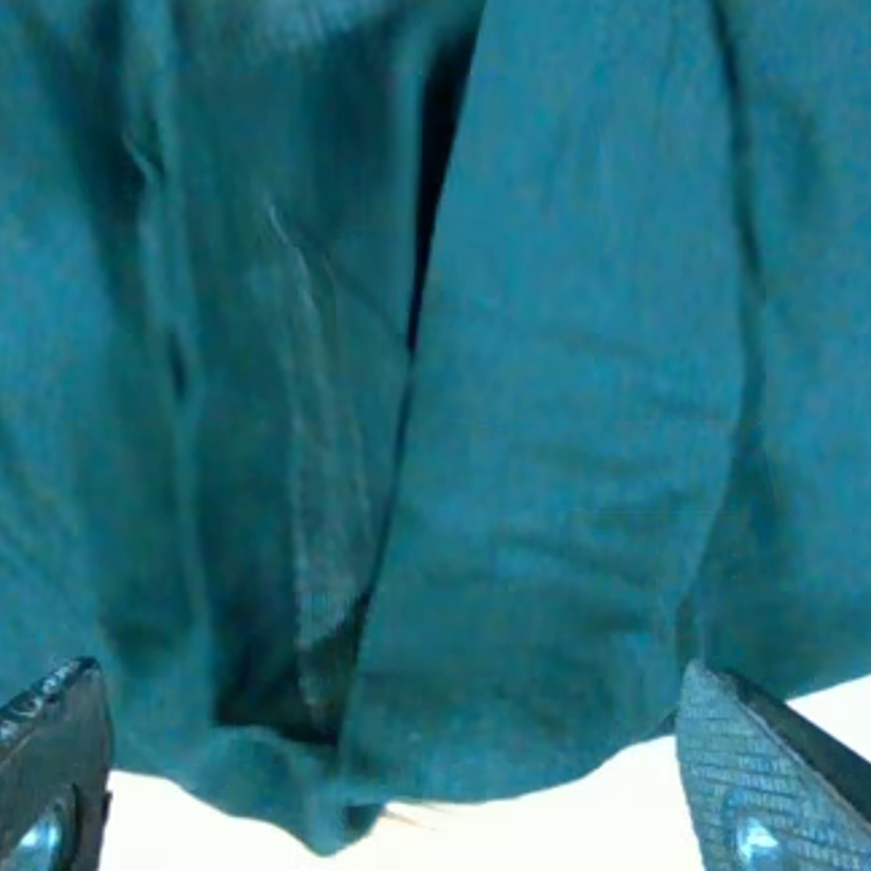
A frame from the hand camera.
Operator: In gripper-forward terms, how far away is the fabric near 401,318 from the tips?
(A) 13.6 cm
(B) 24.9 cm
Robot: (A)
